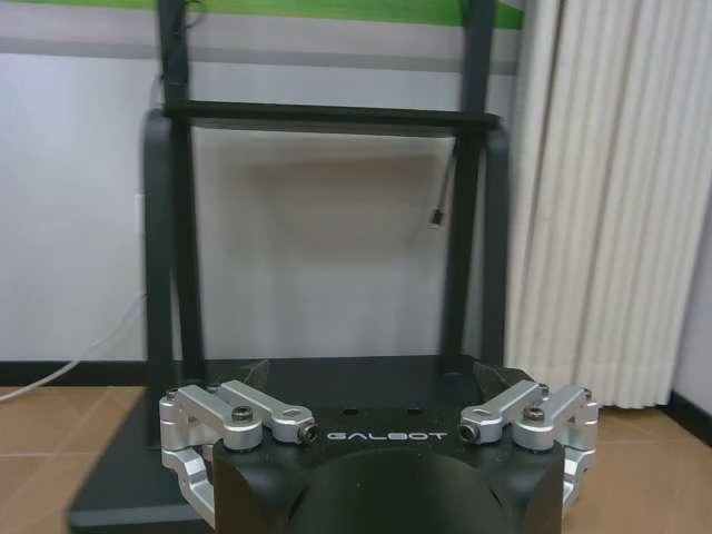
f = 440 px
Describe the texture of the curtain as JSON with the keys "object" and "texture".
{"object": "curtain", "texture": "vertical pleats"}
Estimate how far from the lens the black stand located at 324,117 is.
590 mm
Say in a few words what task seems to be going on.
No clear task; gripper facing a stand
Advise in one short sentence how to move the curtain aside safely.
Grip the fabric gently and slide it sideways without yanking it.
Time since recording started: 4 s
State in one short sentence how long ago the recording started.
The recording started 4 seconds ago.
